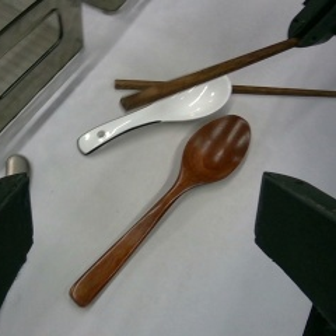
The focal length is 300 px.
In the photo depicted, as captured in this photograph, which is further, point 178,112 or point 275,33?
point 275,33

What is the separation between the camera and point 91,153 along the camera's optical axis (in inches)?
9.32

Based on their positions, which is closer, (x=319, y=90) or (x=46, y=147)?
(x=46, y=147)

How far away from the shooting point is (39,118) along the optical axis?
0.794 feet

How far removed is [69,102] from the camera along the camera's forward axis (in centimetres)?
25.4

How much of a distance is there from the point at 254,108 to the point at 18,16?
0.668 ft

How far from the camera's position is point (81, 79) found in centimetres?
26.7

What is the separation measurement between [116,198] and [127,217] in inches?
0.68

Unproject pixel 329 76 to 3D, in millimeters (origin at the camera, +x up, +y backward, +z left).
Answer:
(88, -316, -152)

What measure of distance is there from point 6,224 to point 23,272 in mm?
138

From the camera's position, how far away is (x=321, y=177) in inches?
10.37

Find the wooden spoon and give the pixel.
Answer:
(167,203)

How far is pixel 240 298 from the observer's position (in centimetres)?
21.0

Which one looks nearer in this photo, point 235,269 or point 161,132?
point 235,269

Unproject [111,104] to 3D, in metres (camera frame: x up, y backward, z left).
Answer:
(0.055, -0.260, 0.050)

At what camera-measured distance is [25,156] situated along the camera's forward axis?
8.87 inches

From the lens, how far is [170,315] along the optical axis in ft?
0.646

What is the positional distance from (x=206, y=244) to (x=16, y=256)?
0.521 feet
